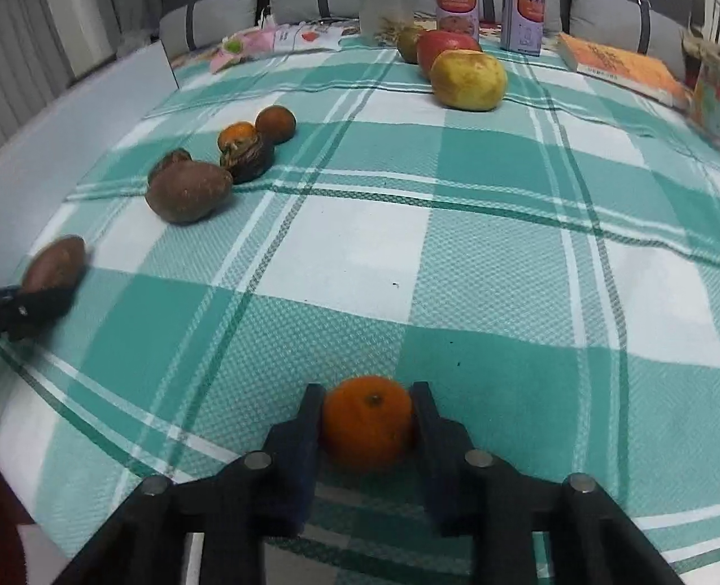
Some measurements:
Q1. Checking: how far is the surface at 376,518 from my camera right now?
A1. Approximately 9.9 cm

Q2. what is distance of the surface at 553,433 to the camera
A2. Approximately 10.6 cm

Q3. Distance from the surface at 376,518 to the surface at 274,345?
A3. Approximately 8.1 cm

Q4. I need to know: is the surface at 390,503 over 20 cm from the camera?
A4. Nope

